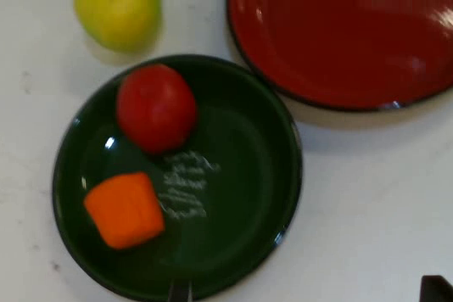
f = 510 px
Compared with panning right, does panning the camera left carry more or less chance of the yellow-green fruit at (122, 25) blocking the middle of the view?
more
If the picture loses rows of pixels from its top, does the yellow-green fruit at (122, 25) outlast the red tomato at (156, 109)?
no
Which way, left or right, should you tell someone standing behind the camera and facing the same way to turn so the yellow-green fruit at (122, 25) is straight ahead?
left
